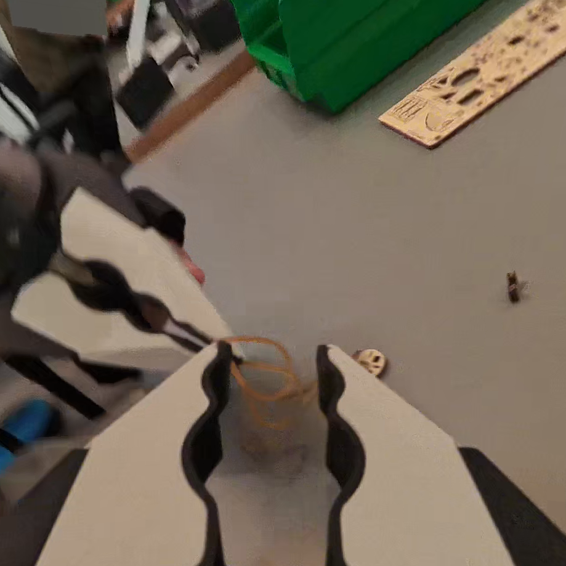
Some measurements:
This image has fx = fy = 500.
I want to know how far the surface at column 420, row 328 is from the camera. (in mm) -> around 257 mm
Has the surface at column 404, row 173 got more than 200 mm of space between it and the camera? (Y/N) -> Y
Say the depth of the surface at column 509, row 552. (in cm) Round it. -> around 7 cm
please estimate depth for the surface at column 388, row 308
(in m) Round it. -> around 0.28 m
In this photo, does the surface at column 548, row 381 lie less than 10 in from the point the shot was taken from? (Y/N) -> Y
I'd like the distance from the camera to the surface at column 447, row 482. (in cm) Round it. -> around 8 cm
